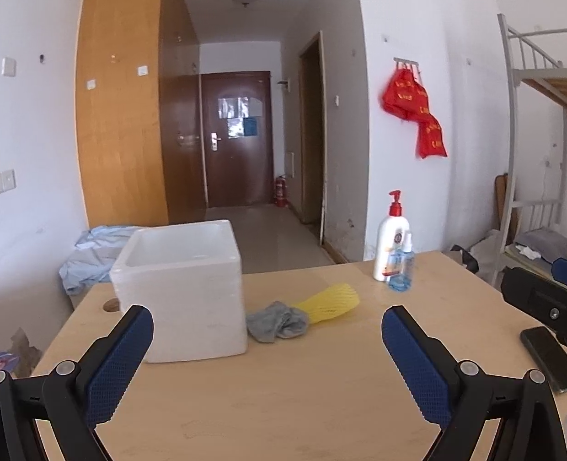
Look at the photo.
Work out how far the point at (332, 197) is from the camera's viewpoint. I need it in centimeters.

235.4 centimeters

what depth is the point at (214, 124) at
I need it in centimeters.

377.1 centimeters

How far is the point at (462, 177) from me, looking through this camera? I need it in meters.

1.836 meters

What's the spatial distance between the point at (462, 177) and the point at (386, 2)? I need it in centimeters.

139.1 centimeters

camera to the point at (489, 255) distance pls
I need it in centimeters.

181.8 centimeters

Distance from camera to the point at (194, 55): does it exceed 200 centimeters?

yes

